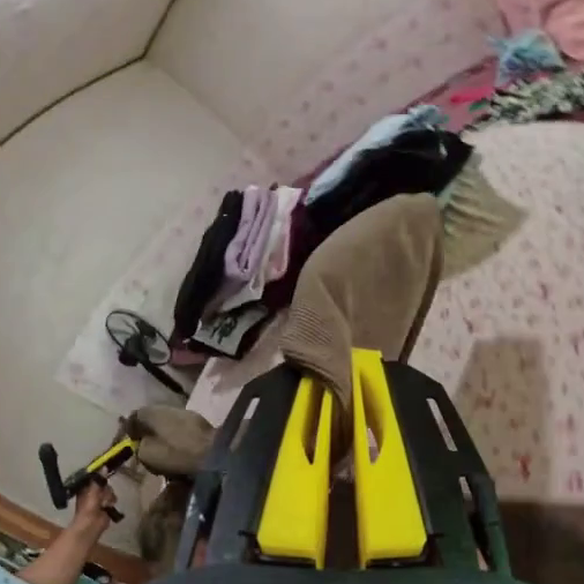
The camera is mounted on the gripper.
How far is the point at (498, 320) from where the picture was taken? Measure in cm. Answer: 33.3 cm.
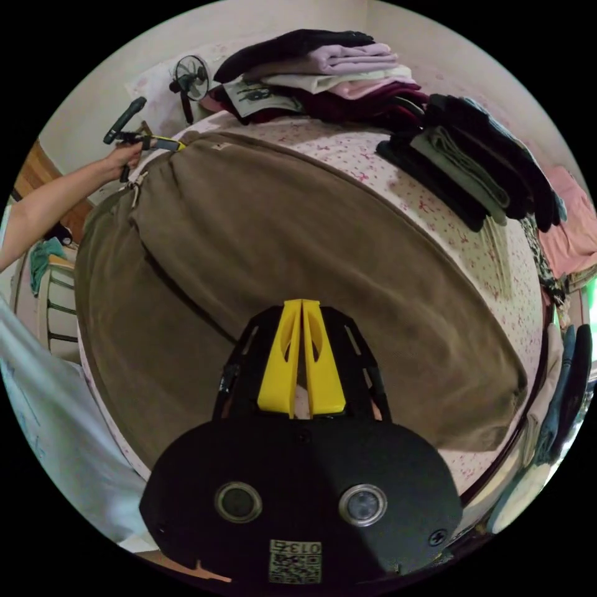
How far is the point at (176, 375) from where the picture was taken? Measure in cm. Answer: 16.4 cm.
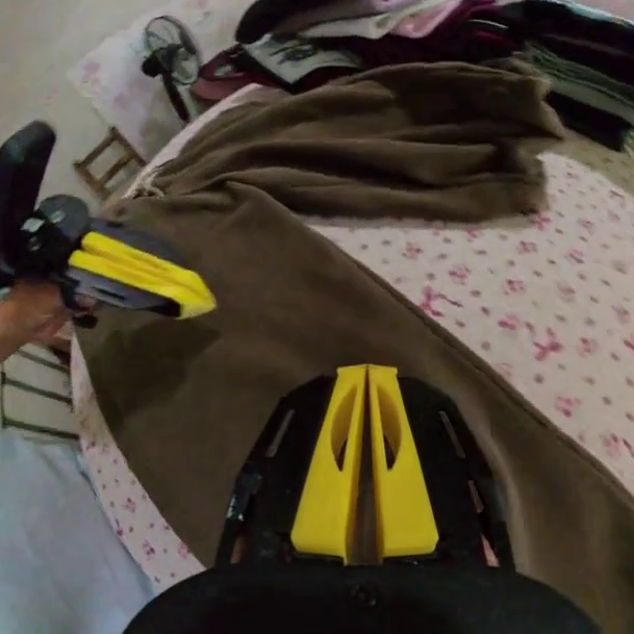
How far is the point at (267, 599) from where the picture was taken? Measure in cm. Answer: 3.7 cm.
